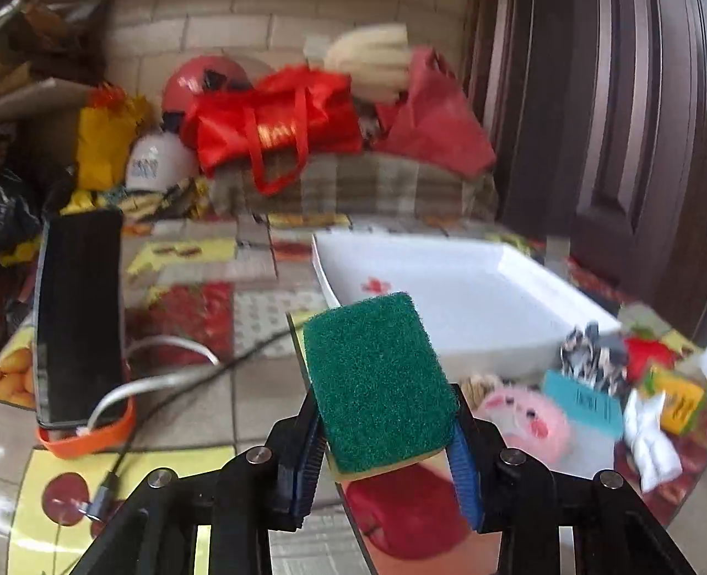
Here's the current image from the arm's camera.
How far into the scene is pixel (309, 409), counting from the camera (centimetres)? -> The depth is 9.8 centimetres.
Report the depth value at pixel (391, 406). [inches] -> 3.8 inches from the camera.
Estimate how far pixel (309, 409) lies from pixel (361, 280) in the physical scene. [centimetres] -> They're about 31.2 centimetres apart.
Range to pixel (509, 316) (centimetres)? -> Roughly 36.8 centimetres.
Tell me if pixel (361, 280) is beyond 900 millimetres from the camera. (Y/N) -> N
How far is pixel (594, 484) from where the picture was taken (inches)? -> Roughly 2.2 inches from the viewpoint.
